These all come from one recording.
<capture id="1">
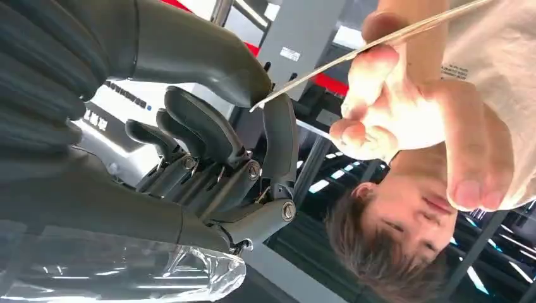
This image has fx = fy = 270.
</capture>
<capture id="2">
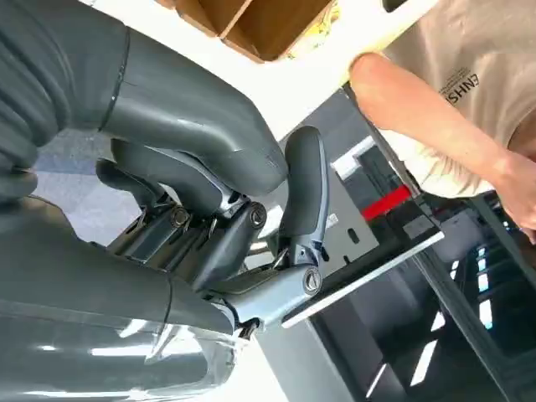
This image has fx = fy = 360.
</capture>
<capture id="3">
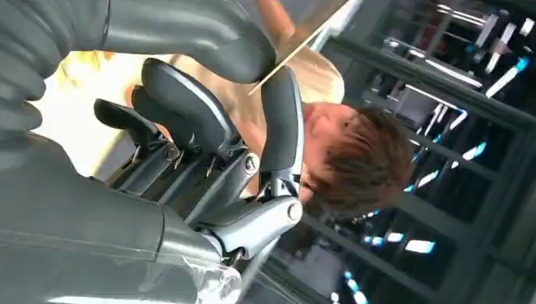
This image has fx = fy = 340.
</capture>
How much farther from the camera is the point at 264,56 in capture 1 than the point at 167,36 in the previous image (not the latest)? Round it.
60 centimeters
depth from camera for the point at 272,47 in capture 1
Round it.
91 centimeters
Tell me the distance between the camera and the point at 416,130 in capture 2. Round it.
52 centimeters
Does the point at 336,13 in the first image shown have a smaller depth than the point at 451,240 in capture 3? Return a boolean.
true
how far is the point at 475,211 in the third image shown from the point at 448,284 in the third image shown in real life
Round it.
61 centimeters
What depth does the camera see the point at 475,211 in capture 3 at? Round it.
267 centimeters
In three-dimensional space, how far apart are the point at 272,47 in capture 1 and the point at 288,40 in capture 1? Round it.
6 centimeters
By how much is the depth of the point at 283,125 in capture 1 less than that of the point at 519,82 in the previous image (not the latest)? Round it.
42 centimeters
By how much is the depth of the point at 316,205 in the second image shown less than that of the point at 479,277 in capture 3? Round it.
239 centimeters
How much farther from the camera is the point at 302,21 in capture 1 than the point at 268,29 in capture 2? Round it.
68 centimeters
